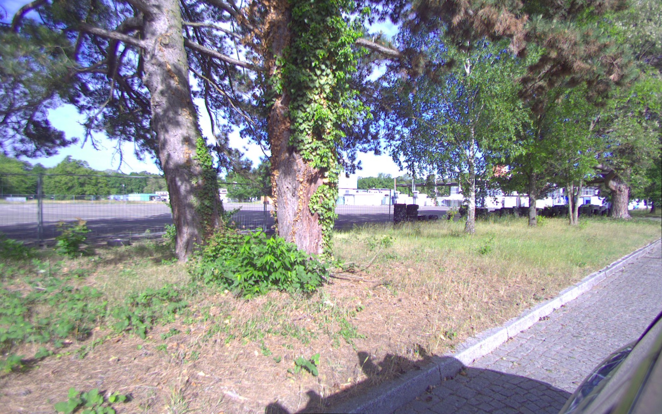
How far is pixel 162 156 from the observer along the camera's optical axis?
19.1ft

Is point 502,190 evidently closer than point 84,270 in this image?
No

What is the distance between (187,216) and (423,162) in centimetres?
1016

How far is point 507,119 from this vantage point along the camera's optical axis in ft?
36.8

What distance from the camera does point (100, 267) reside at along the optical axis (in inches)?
227

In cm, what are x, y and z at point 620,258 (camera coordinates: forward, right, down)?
(895, 769, 139)

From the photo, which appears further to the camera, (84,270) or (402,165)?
(402,165)

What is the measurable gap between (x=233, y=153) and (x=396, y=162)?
242 inches

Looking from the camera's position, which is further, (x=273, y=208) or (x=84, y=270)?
(x=84, y=270)

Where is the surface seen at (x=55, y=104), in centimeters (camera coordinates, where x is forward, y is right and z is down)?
(806, -638, -224)

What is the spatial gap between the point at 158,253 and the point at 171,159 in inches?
113

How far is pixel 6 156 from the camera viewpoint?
972 cm

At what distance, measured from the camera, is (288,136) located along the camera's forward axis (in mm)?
4683

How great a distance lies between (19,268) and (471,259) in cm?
791

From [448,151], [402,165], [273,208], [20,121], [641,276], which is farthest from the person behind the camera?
[402,165]

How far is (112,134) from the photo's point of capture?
1144cm

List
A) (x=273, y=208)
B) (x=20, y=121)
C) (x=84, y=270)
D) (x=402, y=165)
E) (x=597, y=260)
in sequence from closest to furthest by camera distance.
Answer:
(x=273, y=208) < (x=84, y=270) < (x=597, y=260) < (x=20, y=121) < (x=402, y=165)

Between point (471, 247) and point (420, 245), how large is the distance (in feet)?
5.50

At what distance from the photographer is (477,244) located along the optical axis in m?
8.22

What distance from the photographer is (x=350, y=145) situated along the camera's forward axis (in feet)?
41.1

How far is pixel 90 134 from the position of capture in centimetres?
944

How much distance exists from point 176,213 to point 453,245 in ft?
21.0

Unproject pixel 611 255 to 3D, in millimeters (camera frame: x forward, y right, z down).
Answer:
(8795, 7327, 1305)
